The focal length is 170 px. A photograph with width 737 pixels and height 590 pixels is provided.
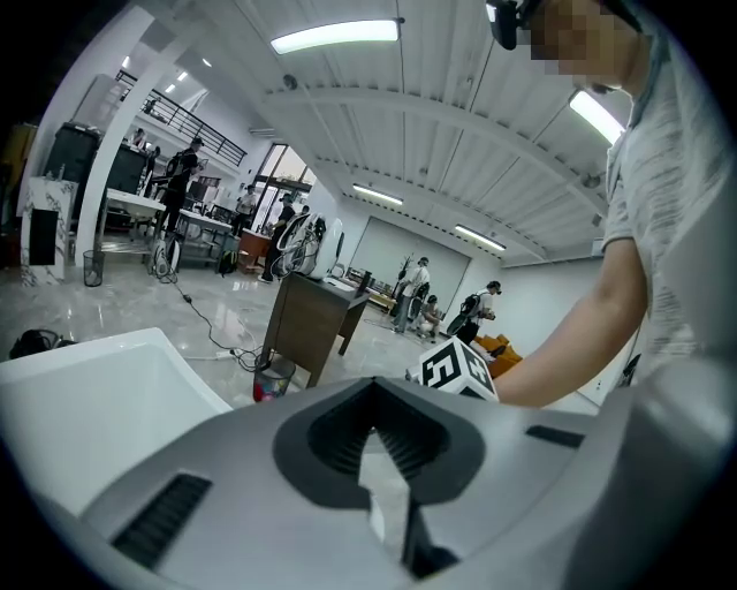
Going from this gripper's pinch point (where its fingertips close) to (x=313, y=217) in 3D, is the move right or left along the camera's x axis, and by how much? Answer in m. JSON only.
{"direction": "left", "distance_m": 0.355}

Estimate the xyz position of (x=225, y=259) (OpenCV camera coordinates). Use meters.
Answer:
(-2.380, -0.544, 2.381)

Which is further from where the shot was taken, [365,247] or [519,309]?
[365,247]

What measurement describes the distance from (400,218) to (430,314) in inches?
112.55

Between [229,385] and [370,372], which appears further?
[370,372]

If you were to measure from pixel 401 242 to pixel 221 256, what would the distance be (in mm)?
4291

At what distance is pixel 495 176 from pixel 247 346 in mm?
3623

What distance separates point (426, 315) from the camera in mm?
3953

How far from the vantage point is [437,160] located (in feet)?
7.300

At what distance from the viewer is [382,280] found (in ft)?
16.557

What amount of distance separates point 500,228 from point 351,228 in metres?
3.882

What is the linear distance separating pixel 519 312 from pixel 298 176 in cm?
667.7

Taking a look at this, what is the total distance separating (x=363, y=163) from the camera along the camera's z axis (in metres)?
3.132

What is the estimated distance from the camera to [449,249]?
4736 millimetres

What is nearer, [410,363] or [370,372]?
[370,372]

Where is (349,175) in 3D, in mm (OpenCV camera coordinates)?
(-467, -2772, 3668)

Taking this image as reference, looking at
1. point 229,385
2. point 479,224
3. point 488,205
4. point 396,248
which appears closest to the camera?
point 229,385

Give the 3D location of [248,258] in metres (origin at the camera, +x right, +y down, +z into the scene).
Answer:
(-2.330, -0.656, 2.940)

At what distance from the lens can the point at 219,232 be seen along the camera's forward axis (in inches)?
90.18

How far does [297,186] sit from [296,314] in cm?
460.2

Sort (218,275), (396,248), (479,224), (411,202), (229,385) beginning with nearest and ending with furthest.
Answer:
(229,385), (218,275), (479,224), (411,202), (396,248)

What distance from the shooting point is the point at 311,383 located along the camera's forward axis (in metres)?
1.079

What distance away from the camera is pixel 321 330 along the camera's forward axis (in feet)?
3.394

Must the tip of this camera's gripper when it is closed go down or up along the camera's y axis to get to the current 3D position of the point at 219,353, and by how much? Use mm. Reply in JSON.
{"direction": "down", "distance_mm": 391}

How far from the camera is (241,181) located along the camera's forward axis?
3.860 metres

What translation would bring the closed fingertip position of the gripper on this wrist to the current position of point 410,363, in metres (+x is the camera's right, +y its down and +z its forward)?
(0.595, 0.985, 2.303)

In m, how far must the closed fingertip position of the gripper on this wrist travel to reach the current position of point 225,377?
1.318
